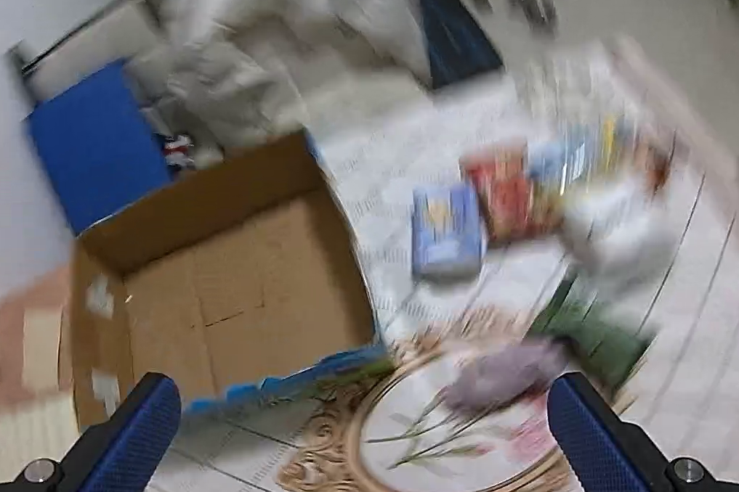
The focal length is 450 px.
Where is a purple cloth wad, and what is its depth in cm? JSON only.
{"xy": [506, 369], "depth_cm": 37.5}
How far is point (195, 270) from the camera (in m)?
0.54
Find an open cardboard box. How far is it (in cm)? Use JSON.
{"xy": [215, 282], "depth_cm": 52.5}
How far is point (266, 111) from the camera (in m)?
1.00
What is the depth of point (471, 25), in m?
1.46
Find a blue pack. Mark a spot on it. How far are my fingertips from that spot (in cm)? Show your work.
Where the fingertips would meet: at (358, 360), depth ≈ 13.1 cm
Blue pack: at (444, 235), depth ≈ 46.4 cm
Forward = object depth − fingertip depth = 46.4 − 13.1 = 33.3 cm
Right of the fingertips ≈ 8.9 cm
Down from the fingertips ≈ -4.4 cm
Distance = √(forward² + right² + down²) = √(33.3² + 8.9² + (-4.4)²) = 34.7 cm
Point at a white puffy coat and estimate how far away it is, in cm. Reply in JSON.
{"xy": [288, 21], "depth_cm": 88.2}
